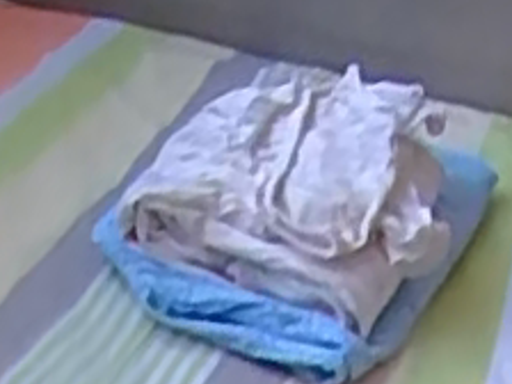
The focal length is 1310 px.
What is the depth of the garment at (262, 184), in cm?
89.1
